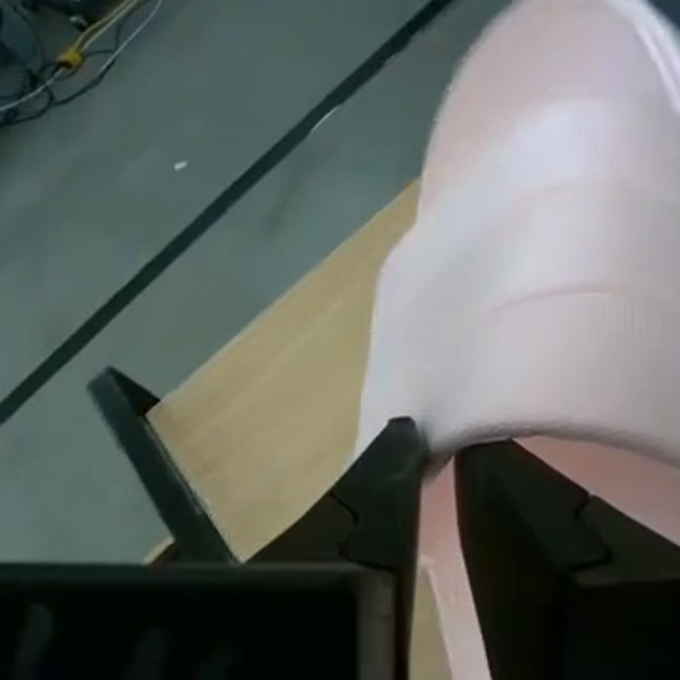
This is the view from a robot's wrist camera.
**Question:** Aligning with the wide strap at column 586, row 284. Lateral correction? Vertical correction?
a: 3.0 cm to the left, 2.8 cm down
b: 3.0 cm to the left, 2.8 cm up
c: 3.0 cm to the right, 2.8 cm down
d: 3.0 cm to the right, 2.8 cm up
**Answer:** d

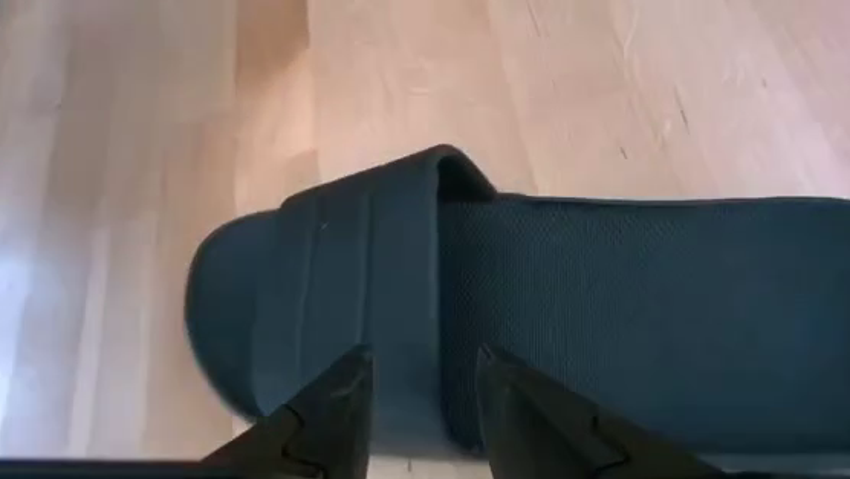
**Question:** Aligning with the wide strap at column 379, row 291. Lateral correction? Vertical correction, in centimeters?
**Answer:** 1.1 cm to the left, 0.4 cm up

